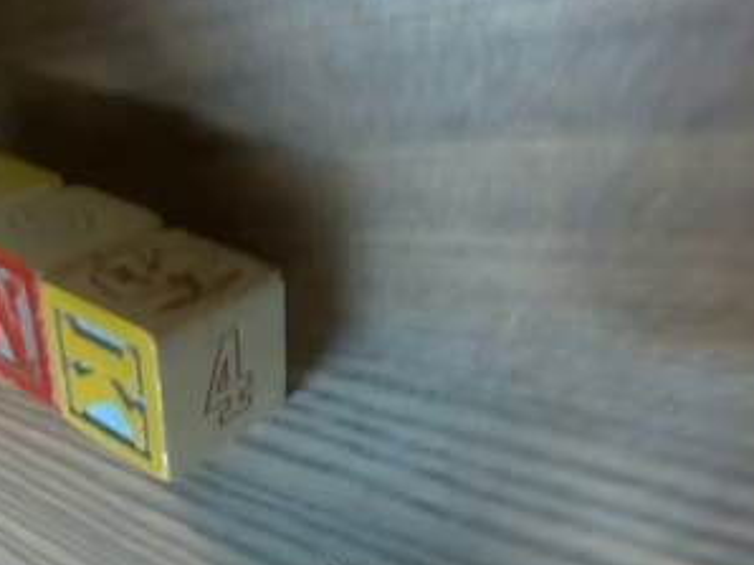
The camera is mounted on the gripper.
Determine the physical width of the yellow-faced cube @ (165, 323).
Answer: 4.0 cm
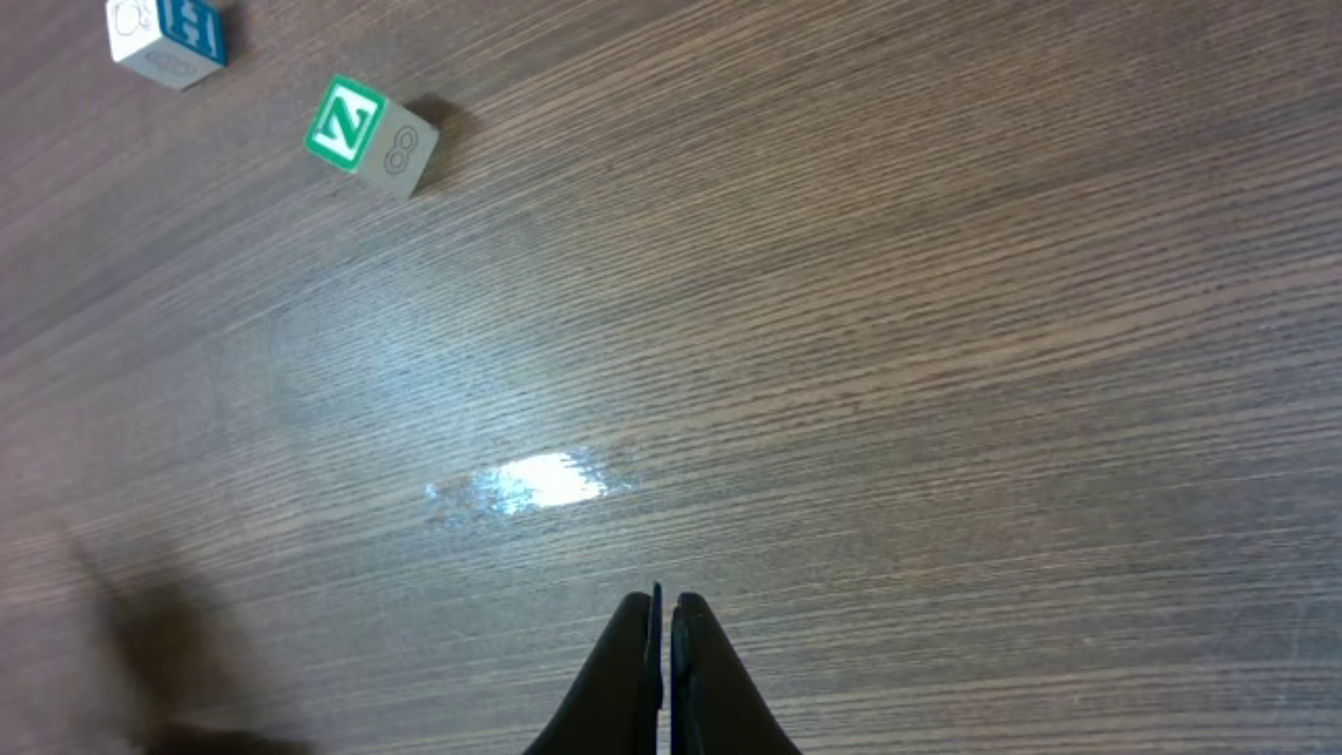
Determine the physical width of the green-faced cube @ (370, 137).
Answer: 2.9 cm
